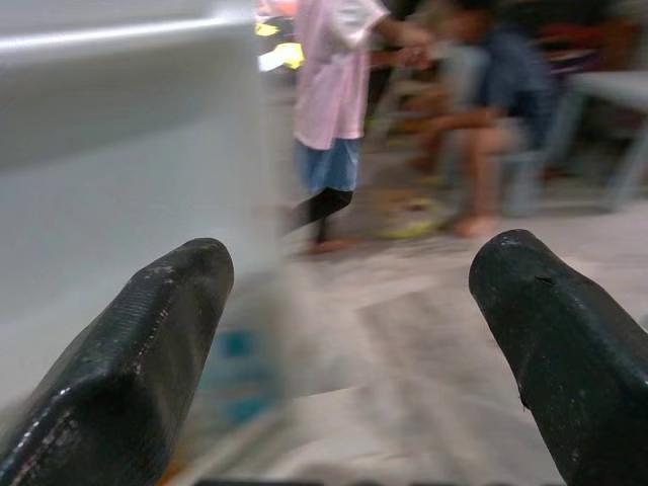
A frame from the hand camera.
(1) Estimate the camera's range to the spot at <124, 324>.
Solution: about 6.2 cm
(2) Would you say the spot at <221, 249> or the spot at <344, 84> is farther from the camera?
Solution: the spot at <344, 84>
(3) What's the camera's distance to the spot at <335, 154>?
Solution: about 113.9 cm
